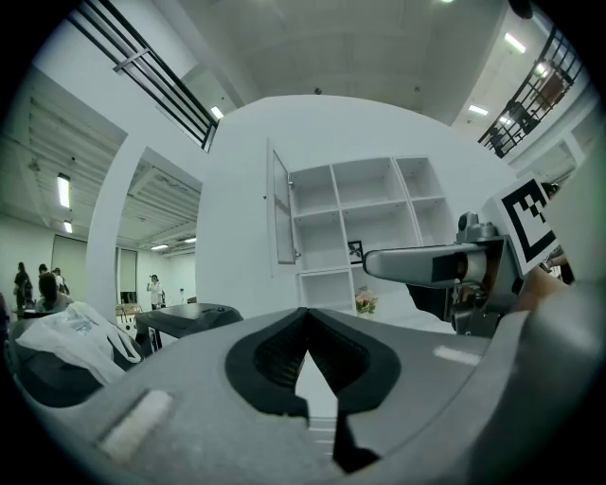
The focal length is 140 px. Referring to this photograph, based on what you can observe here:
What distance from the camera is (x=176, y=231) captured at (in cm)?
285.8

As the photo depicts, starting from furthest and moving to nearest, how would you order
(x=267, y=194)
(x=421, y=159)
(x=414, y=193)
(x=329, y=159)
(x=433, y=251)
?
(x=329, y=159)
(x=414, y=193)
(x=421, y=159)
(x=267, y=194)
(x=433, y=251)

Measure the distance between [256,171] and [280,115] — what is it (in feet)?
2.752

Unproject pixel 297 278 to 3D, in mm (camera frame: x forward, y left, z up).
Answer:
(746, 34, -210)

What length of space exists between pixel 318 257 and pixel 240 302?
74.8 centimetres

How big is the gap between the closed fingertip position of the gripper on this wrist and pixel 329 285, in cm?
87.9

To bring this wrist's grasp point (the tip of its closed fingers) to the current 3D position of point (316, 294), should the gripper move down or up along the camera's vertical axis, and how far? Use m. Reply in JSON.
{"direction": "down", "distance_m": 0.321}

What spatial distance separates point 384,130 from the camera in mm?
1030

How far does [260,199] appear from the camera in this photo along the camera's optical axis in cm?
116.9

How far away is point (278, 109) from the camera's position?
1.378 m

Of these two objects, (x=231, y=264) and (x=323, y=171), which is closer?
(x=323, y=171)

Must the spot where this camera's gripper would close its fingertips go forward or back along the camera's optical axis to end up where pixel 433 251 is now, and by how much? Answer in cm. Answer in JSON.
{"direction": "back", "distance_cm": 2.3}

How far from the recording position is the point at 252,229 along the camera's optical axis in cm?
114.1

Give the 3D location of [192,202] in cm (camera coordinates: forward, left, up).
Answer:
(207.2, 193.6, 65.5)

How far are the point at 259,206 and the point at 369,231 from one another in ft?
2.911

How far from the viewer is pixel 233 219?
1.207m

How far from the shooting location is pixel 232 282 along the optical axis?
110.6cm

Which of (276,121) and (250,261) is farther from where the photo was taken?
(276,121)

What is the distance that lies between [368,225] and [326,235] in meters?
0.306

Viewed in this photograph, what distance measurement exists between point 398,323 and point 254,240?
4.011ft

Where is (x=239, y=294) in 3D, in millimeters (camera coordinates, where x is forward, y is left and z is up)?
(1077, 537, -449)

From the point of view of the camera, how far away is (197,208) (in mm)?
2322

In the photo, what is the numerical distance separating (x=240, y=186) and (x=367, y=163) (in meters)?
1.117

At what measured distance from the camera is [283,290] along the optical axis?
1001mm

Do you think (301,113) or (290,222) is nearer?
(290,222)

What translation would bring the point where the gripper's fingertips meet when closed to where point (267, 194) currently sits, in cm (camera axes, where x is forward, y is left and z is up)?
(41.6, 14.9, 22.8)

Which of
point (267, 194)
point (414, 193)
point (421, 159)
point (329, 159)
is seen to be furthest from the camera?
point (329, 159)
